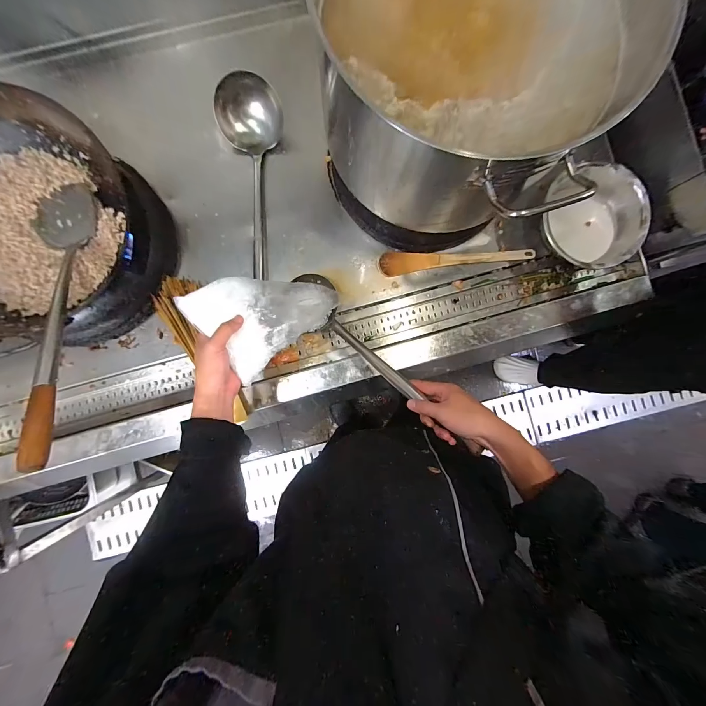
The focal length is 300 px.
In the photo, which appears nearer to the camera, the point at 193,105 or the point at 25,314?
the point at 25,314

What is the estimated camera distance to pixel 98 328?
577 mm

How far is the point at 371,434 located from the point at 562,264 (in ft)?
1.863

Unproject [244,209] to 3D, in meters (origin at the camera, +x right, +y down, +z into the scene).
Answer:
(-0.230, -0.305, 0.644)

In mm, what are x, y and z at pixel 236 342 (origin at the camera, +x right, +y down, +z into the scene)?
(-171, -16, 446)

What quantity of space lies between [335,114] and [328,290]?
28.3 centimetres

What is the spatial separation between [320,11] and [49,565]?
7.983 feet

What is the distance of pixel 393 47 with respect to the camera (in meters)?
0.390

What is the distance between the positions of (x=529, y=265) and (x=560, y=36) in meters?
0.378

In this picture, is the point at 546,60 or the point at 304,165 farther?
the point at 304,165

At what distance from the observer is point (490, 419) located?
407 mm

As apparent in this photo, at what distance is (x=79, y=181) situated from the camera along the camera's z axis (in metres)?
0.548

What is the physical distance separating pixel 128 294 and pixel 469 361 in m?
0.687

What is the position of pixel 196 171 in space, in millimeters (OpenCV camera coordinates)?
(-342, -396, 662)

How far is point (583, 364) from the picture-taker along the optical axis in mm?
1133

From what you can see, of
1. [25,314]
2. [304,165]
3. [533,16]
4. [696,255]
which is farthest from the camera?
[696,255]

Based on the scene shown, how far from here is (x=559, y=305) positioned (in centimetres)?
62.6

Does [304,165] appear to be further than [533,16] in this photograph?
Yes

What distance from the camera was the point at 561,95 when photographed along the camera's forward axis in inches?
15.59

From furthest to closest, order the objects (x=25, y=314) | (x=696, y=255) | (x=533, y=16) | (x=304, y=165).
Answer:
(x=696, y=255), (x=304, y=165), (x=25, y=314), (x=533, y=16)

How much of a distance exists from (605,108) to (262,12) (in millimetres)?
684

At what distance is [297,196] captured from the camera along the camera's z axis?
661 mm

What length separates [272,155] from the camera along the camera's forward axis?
657mm
